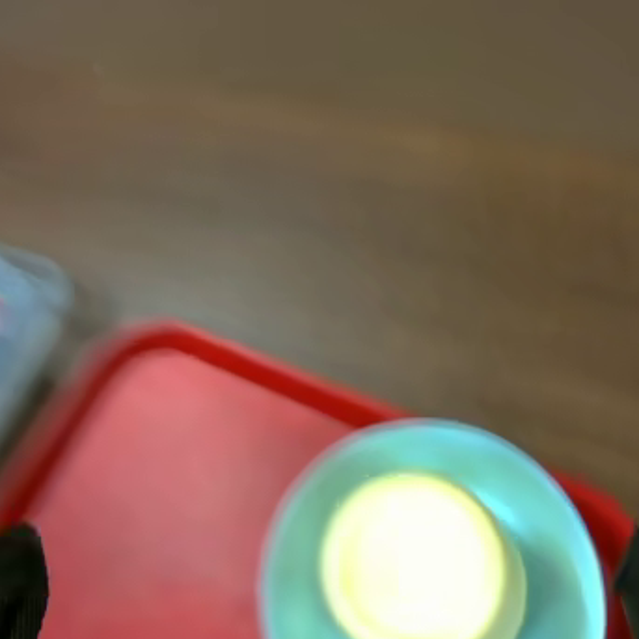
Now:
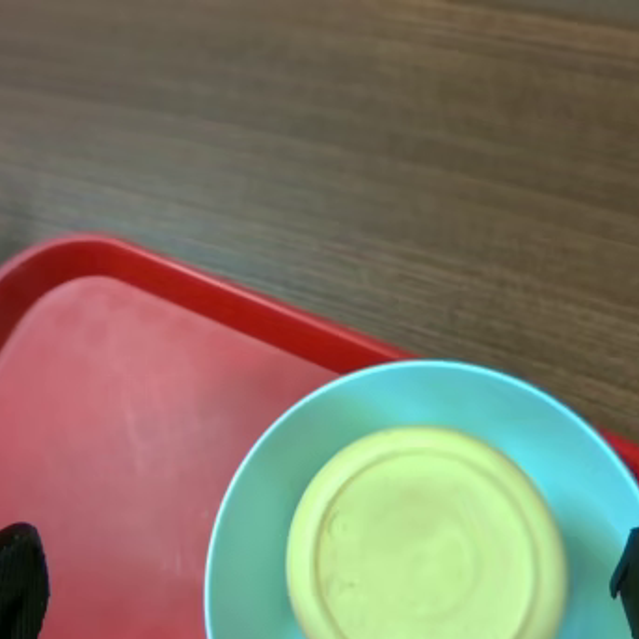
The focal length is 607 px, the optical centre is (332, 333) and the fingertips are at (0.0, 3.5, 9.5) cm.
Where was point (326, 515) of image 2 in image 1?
[347, 532]
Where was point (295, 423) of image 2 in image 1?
[324, 469]
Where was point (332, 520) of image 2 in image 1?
[351, 536]
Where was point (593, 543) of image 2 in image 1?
[548, 564]
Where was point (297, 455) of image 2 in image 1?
[326, 493]
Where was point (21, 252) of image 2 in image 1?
[113, 333]
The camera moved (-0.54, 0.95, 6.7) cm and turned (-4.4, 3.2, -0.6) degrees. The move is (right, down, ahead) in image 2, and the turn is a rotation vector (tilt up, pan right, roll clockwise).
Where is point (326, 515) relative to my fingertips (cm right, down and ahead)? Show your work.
In image 1: (347, 532)
Lens distortion: small
With the camera's turn undone = (347, 532) rotated by (4.4, -3.2, 0.6) degrees = (311, 482)
Disparity in y = 482 − 515 = -33 px
Pixels from centre = 482 − 333 = 149 px
Depth = (focal length × move down − pixels from centre × move ahead) / disparity = (607 × 0.95 − 149 × 6.7) / (-33) = (576.65 − 998.3) / (-33) = -421.65 / (-33) = 12.8 cm
Right of the camera = (x − centre x) × depth / focal length = (326 − 332) × 12.8 / 607 = -0.1 cm
Down from the camera = (y − centre y) × depth / focal length = (515 − 333) × 12.8 / 607 = 3.8 cm
Offset = (right, down, depth) − fingertips = (-0.1, 3.8, 12.8) − (0.0, 3.5, 9.5) = (-0.1, 0.3, 3.3) cm
If I closed now, would that point be between the fingertips? no
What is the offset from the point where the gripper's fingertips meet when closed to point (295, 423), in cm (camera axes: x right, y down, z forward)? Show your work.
In image 1: (324, 469)
Lens distortion: small
With the camera's turn undone = (324, 469) rotated by (4.4, -3.2, 0.6) degrees = (289, 421)
Disparity in x = 289 − 295 = -6 px, too small to triangulate
Estimated depth ≈ 17.2 cm
Right of the camera = (x − centre x) × depth / focal length = (295 − 332) × 17.2 / 607 = -1.0 cm
Down from the camera = (y − centre y) × depth / focal length = (423 − 333) × 17.2 / 607 = 2.6 cm
Offset = (right, down, depth) − fingertips = (-1.0, 2.6, 17.2) − (0.0, 3.5, 9.5) = (-1.0, -0.9, 7.7) cm
If I closed now, would that point be between the fingertips? no
